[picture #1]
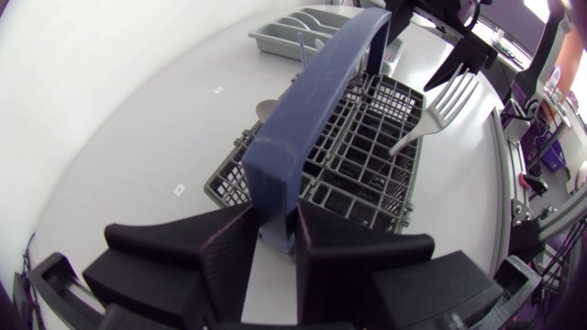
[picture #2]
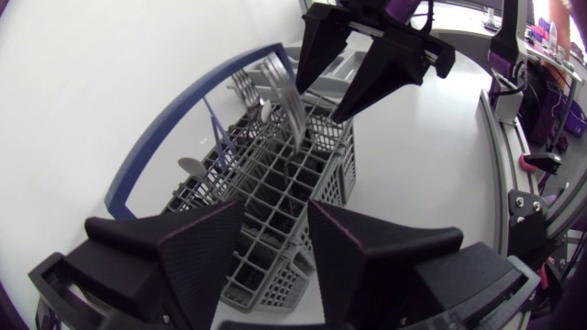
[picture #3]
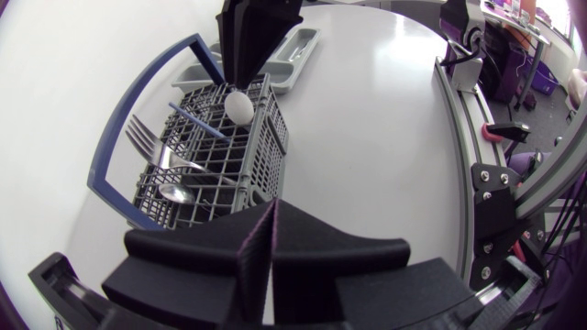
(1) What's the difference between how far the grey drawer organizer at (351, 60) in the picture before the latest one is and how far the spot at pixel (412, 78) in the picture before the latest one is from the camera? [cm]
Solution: 39.6 centimeters
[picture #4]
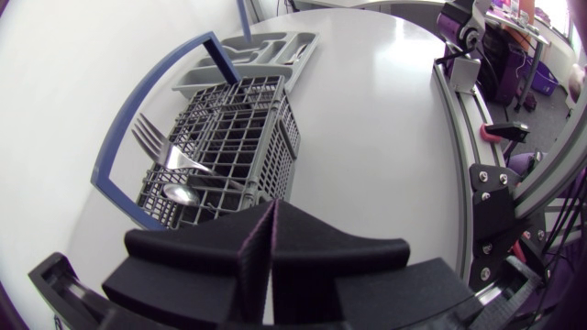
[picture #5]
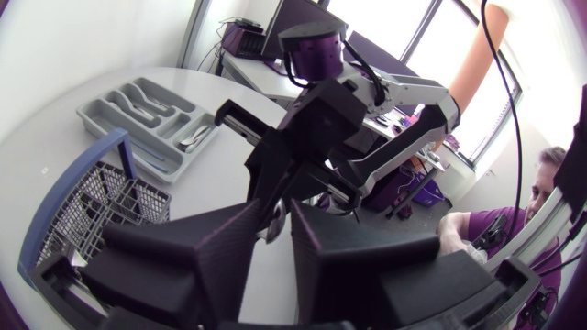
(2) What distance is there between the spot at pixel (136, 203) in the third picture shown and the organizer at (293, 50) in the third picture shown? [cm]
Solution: 50.3 centimeters
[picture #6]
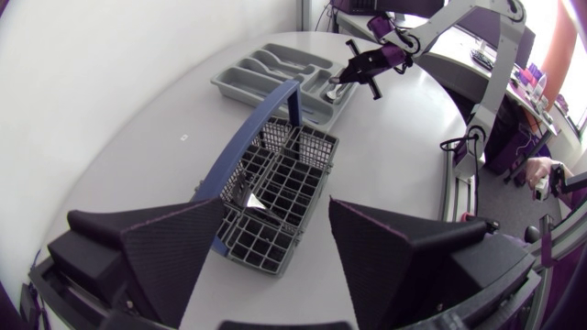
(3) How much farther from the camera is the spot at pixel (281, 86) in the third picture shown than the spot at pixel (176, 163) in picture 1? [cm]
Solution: 6.5 centimeters
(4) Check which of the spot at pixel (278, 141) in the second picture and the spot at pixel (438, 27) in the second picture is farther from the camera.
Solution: The spot at pixel (438, 27) in the second picture
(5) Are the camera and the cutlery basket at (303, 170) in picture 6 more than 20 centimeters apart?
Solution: Yep
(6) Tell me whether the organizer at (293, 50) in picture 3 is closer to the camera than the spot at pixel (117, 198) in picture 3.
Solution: Nope
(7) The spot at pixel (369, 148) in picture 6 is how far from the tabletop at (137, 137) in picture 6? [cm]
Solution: 63.2 centimeters
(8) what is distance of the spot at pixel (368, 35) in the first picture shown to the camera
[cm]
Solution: 9.7 centimeters
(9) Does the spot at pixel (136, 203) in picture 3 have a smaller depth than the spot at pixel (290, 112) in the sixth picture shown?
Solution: Yep
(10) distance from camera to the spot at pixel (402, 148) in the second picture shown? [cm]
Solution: 30.8 centimeters
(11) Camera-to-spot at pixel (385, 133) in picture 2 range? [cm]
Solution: 34.2 centimeters
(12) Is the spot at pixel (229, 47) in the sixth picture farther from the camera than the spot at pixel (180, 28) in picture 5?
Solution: Nope
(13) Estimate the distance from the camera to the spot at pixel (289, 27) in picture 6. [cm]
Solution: 120.6 centimeters
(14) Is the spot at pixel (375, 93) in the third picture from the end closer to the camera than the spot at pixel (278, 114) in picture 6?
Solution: Yep
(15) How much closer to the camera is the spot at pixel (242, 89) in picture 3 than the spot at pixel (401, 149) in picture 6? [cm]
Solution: 25.6 centimeters
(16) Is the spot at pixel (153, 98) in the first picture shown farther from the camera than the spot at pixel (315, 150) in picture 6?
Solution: Yep
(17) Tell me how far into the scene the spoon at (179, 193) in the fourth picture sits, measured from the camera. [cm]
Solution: 16.4 centimeters
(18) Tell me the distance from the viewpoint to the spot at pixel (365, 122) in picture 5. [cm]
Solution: 132.1 centimeters
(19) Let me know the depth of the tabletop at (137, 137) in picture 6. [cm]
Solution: 50.4 centimeters
